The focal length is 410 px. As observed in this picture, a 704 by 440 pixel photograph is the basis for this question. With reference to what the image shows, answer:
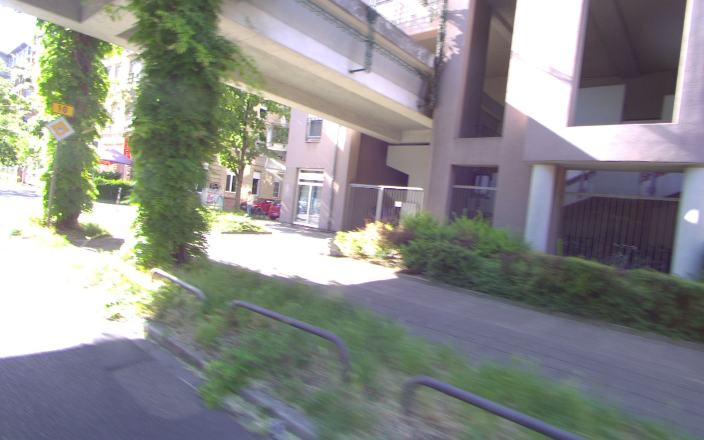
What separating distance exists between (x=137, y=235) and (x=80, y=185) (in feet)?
17.0

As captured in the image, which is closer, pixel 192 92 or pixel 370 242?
pixel 192 92

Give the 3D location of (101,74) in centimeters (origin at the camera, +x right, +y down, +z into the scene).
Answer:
(-630, -353, 1047)

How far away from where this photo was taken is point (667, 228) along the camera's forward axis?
41.5 feet

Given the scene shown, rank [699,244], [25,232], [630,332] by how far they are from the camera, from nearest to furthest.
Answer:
1. [630,332]
2. [699,244]
3. [25,232]

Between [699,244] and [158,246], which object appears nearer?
[158,246]

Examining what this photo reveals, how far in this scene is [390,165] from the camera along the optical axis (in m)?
18.6

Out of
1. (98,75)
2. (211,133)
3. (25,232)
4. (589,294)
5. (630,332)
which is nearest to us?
(630,332)

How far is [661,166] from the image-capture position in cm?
829

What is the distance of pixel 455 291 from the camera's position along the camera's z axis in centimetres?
740

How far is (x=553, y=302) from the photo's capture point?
6.40 metres

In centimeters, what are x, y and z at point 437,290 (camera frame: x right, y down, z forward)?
(157, 124, 736)

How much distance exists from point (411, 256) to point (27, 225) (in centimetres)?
880

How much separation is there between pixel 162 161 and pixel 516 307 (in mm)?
6022

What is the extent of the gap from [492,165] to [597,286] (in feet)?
19.2

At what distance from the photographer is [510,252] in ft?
26.9

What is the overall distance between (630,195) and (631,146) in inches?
125

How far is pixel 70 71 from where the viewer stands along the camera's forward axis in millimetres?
9622

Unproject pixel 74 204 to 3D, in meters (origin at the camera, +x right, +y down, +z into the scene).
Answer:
(-6.90, -0.38, 10.36)

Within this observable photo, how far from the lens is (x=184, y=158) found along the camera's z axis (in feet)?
21.1

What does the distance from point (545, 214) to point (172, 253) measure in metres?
8.16

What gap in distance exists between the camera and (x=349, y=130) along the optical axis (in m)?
17.6

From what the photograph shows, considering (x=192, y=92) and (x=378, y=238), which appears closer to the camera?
(x=192, y=92)
